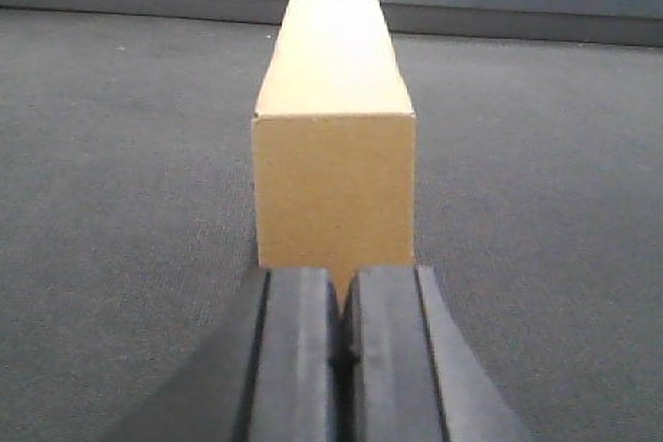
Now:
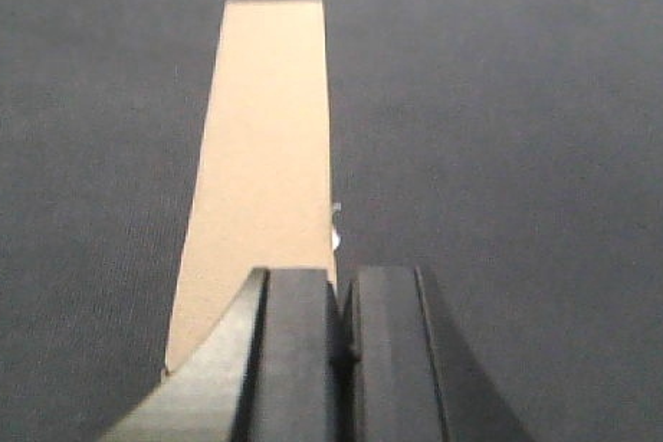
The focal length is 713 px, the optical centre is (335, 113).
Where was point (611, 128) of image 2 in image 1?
[653, 182]
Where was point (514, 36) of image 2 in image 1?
[547, 120]
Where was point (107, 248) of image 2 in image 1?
[159, 239]
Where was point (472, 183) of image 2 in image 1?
[517, 212]
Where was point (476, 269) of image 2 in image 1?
[527, 272]
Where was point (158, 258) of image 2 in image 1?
[209, 248]
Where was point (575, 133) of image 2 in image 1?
[617, 183]
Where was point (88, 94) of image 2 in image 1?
[146, 140]
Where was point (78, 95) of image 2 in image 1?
[137, 140]
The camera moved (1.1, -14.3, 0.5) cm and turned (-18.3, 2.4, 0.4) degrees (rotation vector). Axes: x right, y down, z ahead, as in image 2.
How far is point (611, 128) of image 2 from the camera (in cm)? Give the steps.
Same point in image 1: (653, 182)
Lens distortion: small
Corrected for the turn = (653, 182) rotated by (18.3, -2.4, -0.4) degrees = (624, -50)
Parallax in y = -50 - 128 = -178 px
Pixels from centre = -50 - 113 = -163 px
Depth = (focal length × move down - pixels from centre × move ahead) / parallax = (713 × (-14.3) - (-163) × 0.5) / (-178) = (-10195.9 - (-81.5)) / (-178) = -10114.4 / (-178) = 56.8 cm
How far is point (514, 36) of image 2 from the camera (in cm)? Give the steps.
Same point in image 1: (547, 120)
Lens distortion: small
Corrected for the turn = (547, 120) rotated by (18.3, -2.4, -0.4) degrees = (524, -115)
Parallax in y = -115 - 36 = -151 px
Pixels from centre = -115 - 113 = -228 px
Depth = (focal length × move down - pixels from centre × move ahead) / parallax = (713 × (-14.3) - (-228) × 0.5) / (-151) = (-10195.9 - (-114)) / (-151) = -10081.9 / (-151) = 66.8 cm
